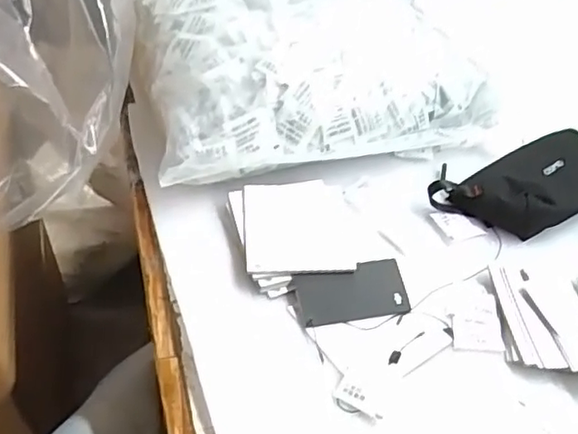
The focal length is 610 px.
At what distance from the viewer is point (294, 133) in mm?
585

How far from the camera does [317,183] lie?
592 millimetres

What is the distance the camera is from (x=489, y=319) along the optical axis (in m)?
0.50

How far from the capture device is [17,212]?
46.8 centimetres

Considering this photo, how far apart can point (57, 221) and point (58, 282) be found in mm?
124

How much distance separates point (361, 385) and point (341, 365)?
0.02 meters

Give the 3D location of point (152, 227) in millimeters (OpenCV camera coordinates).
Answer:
(-125, 10, 567)

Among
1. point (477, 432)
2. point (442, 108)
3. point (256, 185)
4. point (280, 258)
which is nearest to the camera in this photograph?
point (477, 432)

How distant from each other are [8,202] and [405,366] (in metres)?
0.33

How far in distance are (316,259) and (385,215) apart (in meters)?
0.11

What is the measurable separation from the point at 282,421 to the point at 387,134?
31.5 cm

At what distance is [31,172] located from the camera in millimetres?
490

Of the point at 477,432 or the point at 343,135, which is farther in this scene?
the point at 343,135

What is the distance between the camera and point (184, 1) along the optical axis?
2.222ft

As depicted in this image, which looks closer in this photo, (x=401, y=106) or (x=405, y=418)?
(x=405, y=418)

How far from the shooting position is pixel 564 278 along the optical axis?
51.9 centimetres

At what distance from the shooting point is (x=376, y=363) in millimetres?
464

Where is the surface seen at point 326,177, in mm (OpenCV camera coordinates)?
(37, -39, 597)

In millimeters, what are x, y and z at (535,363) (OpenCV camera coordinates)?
(192, 115, 466)

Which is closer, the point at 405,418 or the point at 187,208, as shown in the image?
the point at 405,418

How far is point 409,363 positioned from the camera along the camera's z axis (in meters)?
0.47

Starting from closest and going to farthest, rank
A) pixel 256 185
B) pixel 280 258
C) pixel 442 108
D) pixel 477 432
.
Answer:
pixel 477 432 < pixel 280 258 < pixel 256 185 < pixel 442 108

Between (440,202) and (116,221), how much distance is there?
2.697 feet
